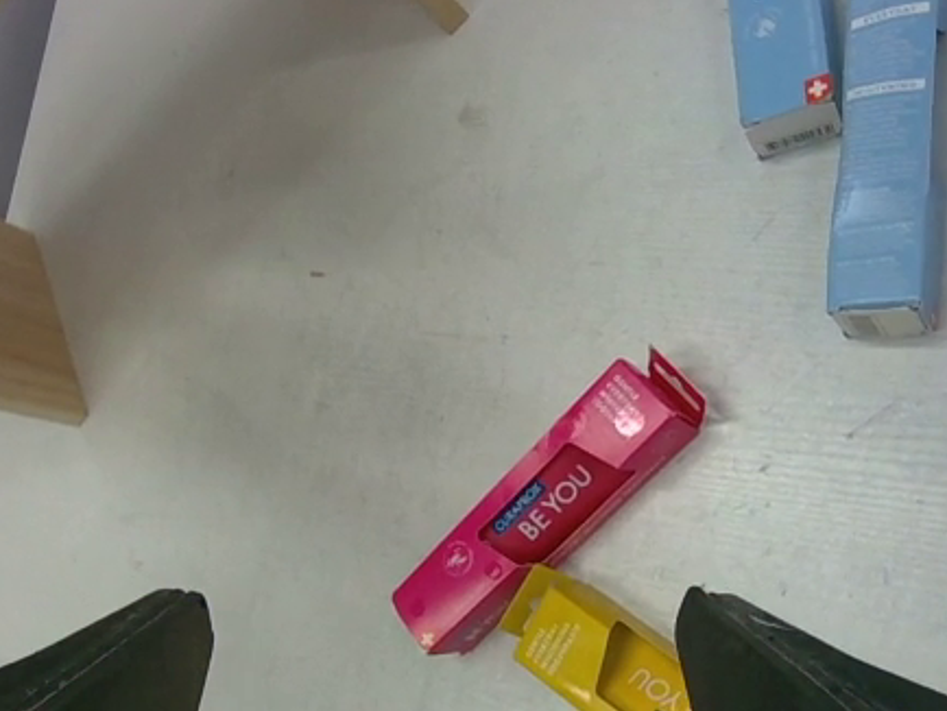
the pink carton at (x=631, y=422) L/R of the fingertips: right
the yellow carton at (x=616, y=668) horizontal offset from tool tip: right 7.5 centimetres
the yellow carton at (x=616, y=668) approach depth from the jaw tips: 9.3 centimetres
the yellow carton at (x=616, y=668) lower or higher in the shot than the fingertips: lower
